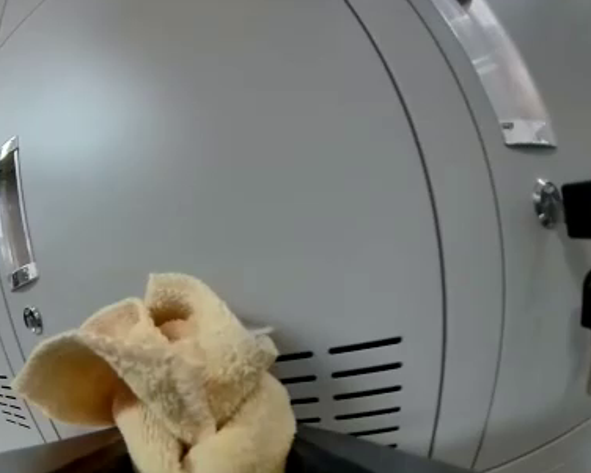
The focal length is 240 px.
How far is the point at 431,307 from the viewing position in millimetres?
91

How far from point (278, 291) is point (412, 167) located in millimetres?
69

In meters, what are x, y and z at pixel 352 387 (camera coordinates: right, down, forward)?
(0.027, 0.060, 0.089)

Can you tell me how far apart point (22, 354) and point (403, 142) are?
10.09 inches

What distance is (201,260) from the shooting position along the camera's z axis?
0.089 meters

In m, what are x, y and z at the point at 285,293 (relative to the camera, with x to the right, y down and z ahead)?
(-0.003, 0.021, 0.090)

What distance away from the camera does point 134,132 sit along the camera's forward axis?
0.301 feet

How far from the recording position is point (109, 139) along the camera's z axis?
0.091m

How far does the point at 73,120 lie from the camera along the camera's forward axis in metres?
0.092

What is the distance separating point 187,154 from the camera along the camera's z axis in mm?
92

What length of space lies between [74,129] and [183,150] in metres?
0.071

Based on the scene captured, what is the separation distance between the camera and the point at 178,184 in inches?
3.58

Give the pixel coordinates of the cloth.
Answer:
(187, 393)

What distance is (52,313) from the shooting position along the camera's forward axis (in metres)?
0.085

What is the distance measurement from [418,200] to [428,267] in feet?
0.082
